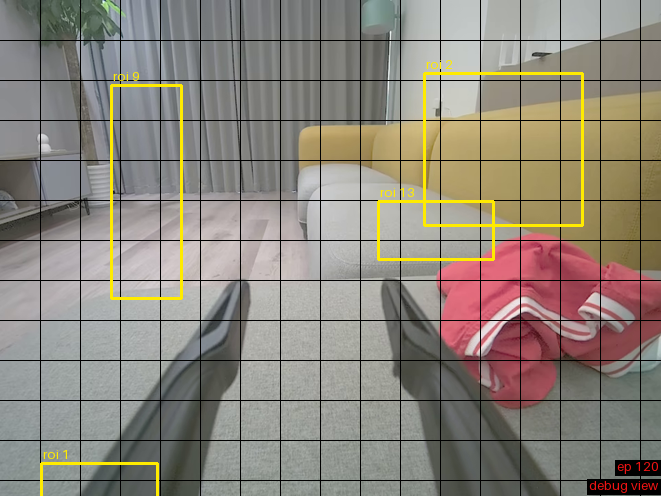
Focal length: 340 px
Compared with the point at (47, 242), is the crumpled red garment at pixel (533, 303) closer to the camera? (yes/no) Yes
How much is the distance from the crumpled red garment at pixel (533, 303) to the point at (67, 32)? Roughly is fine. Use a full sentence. From the crumpled red garment at pixel (533, 303) to the point at (67, 32) it is 3.6 m.
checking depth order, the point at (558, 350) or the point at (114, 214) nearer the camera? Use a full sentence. For the point at (558, 350) versus the point at (114, 214), closer to the camera is the point at (558, 350).
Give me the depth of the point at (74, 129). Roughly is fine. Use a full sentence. Along the camera's viewing axis, the point at (74, 129) is 2.9 m out.
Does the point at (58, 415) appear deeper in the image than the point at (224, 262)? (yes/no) No
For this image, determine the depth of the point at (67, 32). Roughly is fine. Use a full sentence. The depth at the point at (67, 32) is 2.5 m.
